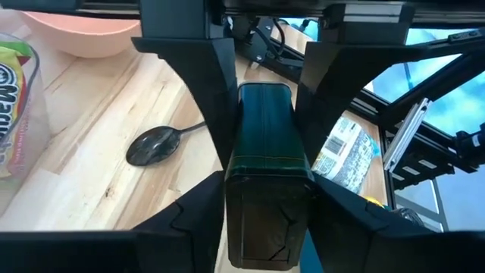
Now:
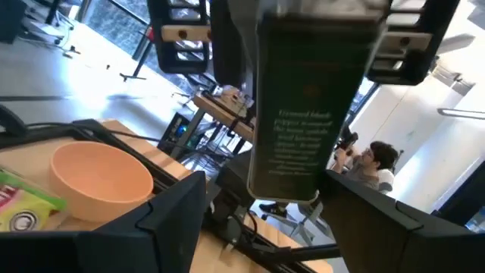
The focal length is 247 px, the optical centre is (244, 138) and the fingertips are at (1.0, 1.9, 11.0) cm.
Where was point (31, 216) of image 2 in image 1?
[3, 68]
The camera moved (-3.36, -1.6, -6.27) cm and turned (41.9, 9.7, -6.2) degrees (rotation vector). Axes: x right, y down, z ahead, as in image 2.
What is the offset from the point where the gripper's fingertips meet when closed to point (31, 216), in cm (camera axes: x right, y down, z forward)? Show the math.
Same point in image 1: (3, 68)
Lens distortion: small
With the camera's turn undone = (3, 68) rotated by (-41.9, -9.7, 6.2) degrees = (-103, 227)
Parallax in x = -103 - 31 = -134 px
Pixels from centre = -103 - 244 = -347 px
Depth = (focal length * move right - pixels from centre * move ahead) / parallax = (247 * (-3.36) - (-347) * (-6.27)) / (-134) = (-829.92 - 2175.69) / (-134) = -3005.61 / (-134) = 22.4 cm
Right of the camera ~ -19.6 cm
Down from the camera ~ 7.2 cm
From the fingertips = (right, down, depth) - fingertips = (-19.6, 7.2, 22.4) - (1.0, 1.9, 11.0) = (-20.6, 5.3, 11.4) cm
Is that point where the fingertips would close? no
